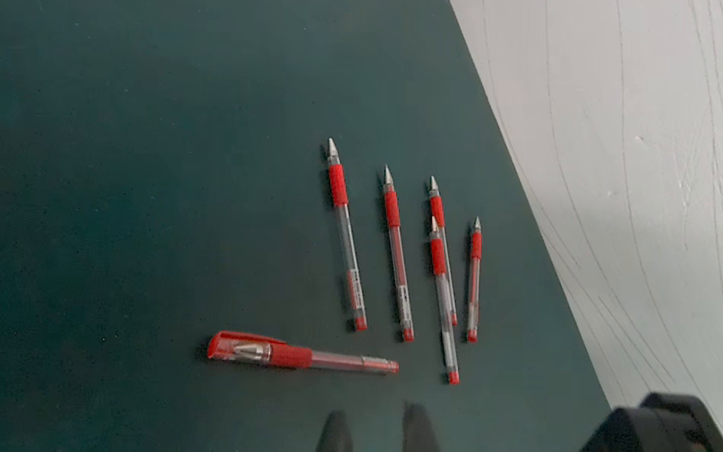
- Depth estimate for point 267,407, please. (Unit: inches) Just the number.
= 11.2
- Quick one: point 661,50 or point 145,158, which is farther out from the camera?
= point 661,50
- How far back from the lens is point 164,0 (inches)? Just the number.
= 12.3
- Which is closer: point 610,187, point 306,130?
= point 306,130
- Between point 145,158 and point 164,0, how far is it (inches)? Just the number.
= 4.3
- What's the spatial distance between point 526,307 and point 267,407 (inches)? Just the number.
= 14.6
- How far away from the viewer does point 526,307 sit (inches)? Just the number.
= 22.6
